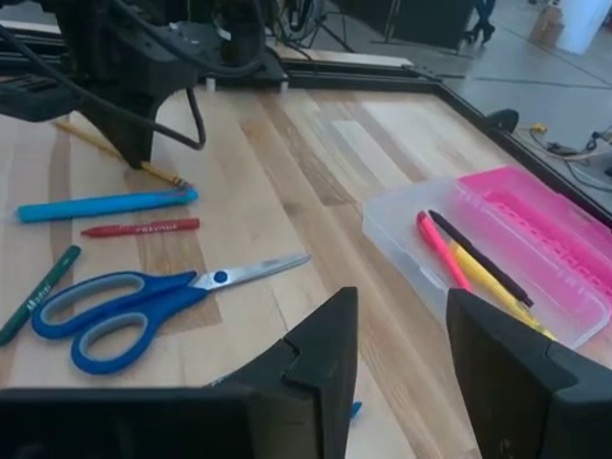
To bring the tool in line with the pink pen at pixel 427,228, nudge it right.
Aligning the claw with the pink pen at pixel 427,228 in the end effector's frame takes 5 cm to the right and 9 cm down.
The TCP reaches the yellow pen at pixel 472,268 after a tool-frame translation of 9 cm to the right, 12 cm down and 26 cm forward.
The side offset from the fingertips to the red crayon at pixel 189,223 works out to 16 cm to the left.
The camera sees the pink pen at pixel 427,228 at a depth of 43 cm.
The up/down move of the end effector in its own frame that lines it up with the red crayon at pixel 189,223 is 6 cm down.
